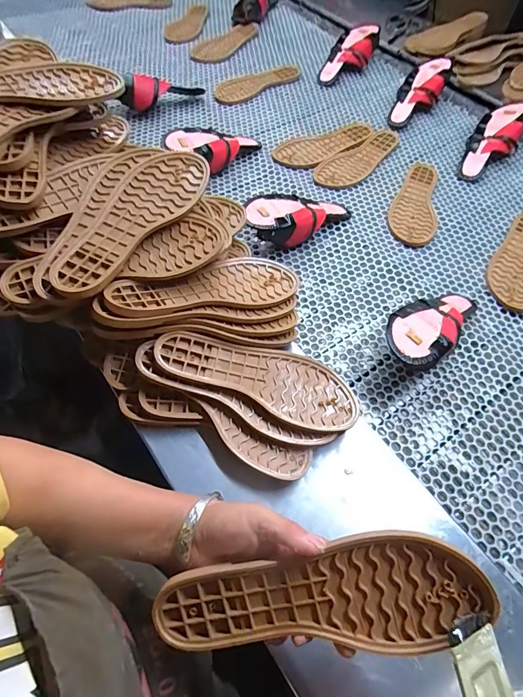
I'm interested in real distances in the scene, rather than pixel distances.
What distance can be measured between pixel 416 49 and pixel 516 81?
0.904 feet

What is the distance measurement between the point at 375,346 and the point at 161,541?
0.40 meters

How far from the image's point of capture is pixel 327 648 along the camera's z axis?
341 mm

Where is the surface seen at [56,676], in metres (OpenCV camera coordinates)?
(-0.099, 0.159, 0.173)

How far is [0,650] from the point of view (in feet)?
0.59

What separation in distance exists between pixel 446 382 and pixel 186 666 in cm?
46.1

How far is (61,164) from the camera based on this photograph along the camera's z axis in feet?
1.60

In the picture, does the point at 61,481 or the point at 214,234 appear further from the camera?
the point at 214,234

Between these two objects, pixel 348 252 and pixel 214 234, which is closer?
pixel 214 234

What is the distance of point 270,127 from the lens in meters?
0.85

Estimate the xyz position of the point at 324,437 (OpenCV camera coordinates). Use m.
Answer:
(0.073, 0.104, 0.424)

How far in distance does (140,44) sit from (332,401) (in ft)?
3.61

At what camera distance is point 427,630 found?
26.4 centimetres

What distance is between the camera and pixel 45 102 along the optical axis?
0.46 meters

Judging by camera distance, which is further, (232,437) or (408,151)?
(408,151)

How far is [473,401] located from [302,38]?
1093 mm

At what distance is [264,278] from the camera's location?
0.52m

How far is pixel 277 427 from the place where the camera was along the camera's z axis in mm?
430

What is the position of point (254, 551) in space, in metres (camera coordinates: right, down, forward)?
(-0.005, 0.159, 0.282)

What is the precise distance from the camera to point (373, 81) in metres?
0.95

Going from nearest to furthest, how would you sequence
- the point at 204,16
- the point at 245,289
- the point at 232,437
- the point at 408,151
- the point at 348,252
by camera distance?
the point at 232,437 < the point at 245,289 < the point at 348,252 < the point at 408,151 < the point at 204,16

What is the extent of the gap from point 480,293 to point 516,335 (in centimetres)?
9.0

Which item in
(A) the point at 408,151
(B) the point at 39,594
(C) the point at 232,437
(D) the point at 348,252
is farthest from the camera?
(A) the point at 408,151
